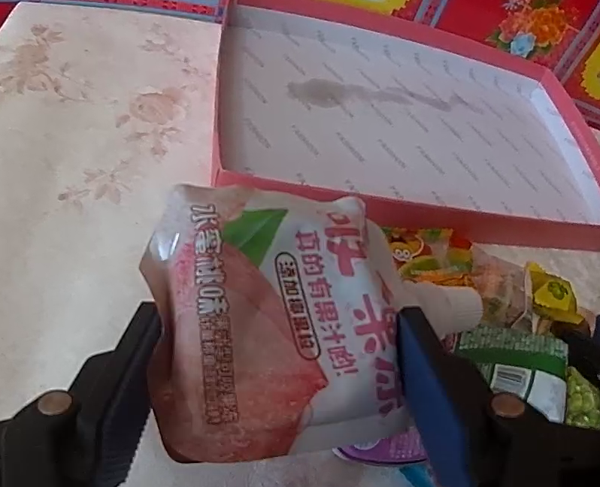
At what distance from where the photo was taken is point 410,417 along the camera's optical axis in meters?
0.106

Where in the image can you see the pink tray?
(416, 200)

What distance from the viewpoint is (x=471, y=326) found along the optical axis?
0.142m

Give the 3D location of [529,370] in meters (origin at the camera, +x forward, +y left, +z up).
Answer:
(0.156, -0.088, -0.051)

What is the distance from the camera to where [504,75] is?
34.6 centimetres

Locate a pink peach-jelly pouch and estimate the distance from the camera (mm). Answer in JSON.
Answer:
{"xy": [267, 326], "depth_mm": 104}

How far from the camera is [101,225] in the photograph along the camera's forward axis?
0.187 m

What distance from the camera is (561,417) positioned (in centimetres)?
15.3

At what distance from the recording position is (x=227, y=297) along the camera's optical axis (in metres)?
0.103

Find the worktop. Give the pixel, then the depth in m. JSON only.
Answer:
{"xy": [11, 207], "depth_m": 0.175}

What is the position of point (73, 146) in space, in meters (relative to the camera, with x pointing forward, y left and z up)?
(0.204, 0.112, 0.046)

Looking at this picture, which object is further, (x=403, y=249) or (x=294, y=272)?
(x=403, y=249)

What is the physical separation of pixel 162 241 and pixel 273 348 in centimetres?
3.8

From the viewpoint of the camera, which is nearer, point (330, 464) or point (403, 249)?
point (330, 464)

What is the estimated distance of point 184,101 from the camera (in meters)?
0.243

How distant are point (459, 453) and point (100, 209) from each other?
0.175 m

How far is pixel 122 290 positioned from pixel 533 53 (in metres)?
0.360

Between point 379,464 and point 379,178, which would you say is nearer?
point 379,464

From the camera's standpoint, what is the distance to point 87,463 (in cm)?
6.6

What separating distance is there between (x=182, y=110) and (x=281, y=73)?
0.073 m
